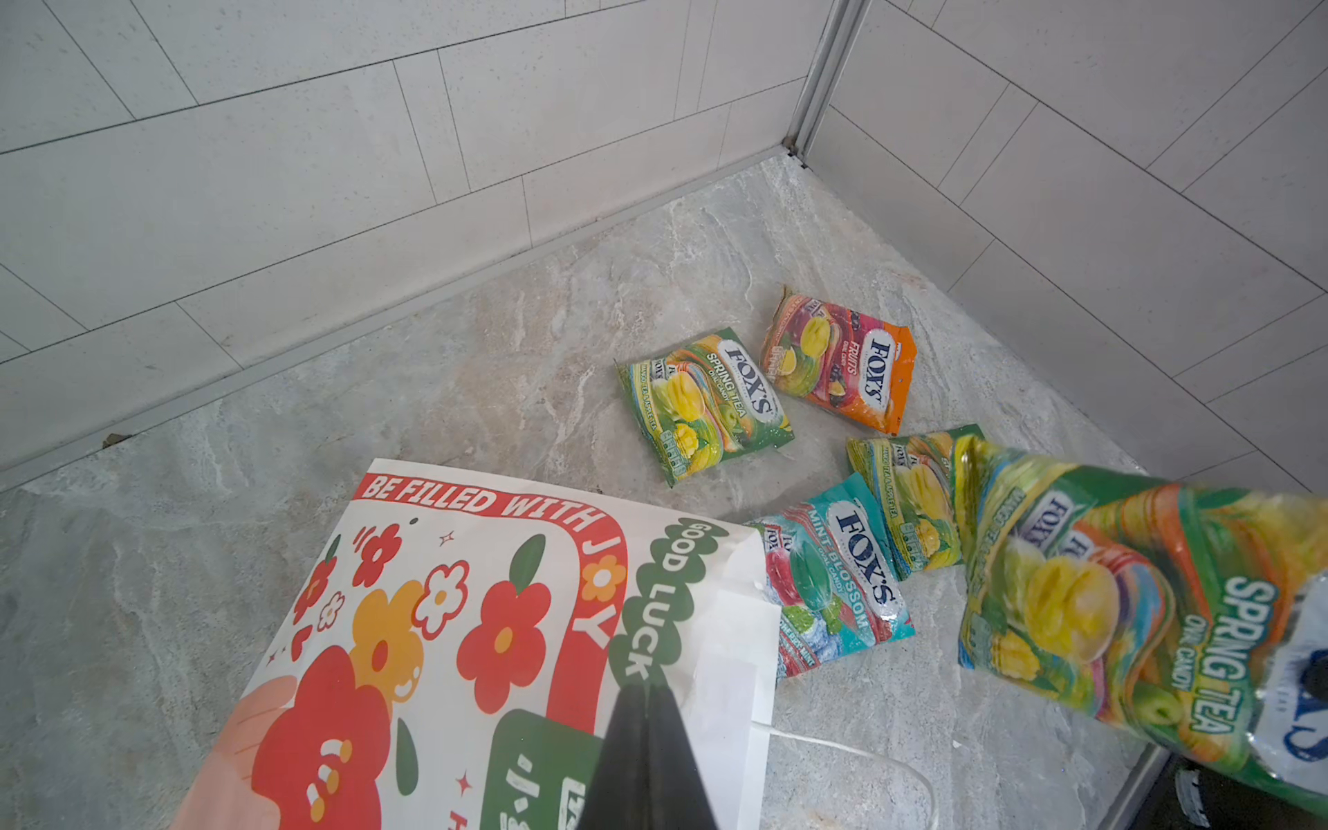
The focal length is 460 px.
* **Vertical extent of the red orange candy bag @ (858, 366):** 0.038 m.
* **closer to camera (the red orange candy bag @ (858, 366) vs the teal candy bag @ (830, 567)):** The teal candy bag.
